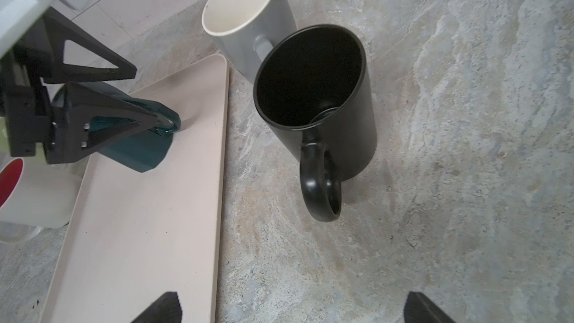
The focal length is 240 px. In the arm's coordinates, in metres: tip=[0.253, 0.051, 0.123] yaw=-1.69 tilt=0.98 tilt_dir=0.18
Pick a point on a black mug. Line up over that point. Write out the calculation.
Black mug: at (313, 84)
Going straight down, the gripper lands at: (350, 297)
Gap right in the image ≈ -0.007 m
Gap up in the image ≈ 0.164 m
Image right, in the arm's axes = (cos(yaw), sin(yaw)) = (cos(-1.69), sin(-1.69)) = (-0.119, -0.993)
Image up, in the arm's axes = (-sin(yaw), cos(yaw)) = (0.993, -0.119)
Move = gap right · image right + gap up · image up = -0.007 · (-0.119, -0.993) + 0.164 · (0.993, -0.119) = (0.164, -0.013) m
Target = tip + move = (0.253, 0.051) + (0.164, -0.013) = (0.417, 0.038) m
Length of the move = √(0.164² + (-0.013)²) = 0.165 m
Lined up already (within 0.02 m)? 0.165 ≥ 0.02, so no
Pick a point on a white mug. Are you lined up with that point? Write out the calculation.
White mug: at (240, 5)
Going straight down, the gripper lands at: (350, 297)
Gap right in the image ≈ -0.073 m
Gap up in the image ≈ 0.258 m
Image right, in the arm's axes = (cos(yaw), sin(yaw)) = (cos(-1.69), sin(-1.69)) = (-0.119, -0.993)
Image up, in the arm's axes = (-sin(yaw), cos(yaw)) = (0.993, -0.119)
Move = gap right · image right + gap up · image up = -0.073 · (-0.119, -0.993) + 0.258 · (0.993, -0.119) = (0.265, 0.042) m
Target = tip + move = (0.253, 0.051) + (0.265, 0.042) = (0.518, 0.093) m
Length of the move = √(0.265² + 0.042²) = 0.268 m
Lined up (within 0.02 m)? 0.268 ≥ 0.02, so no
